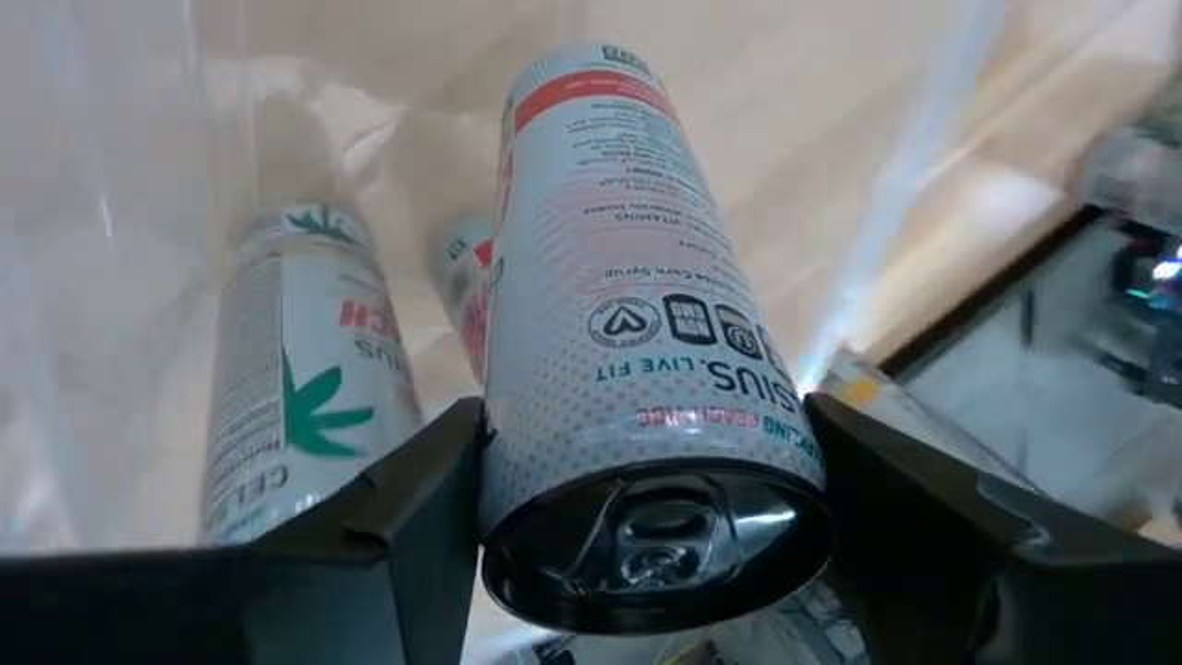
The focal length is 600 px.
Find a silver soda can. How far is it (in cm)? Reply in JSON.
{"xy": [658, 525], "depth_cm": 8.7}
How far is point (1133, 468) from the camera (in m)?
3.209
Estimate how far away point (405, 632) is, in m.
0.067
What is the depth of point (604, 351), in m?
0.090
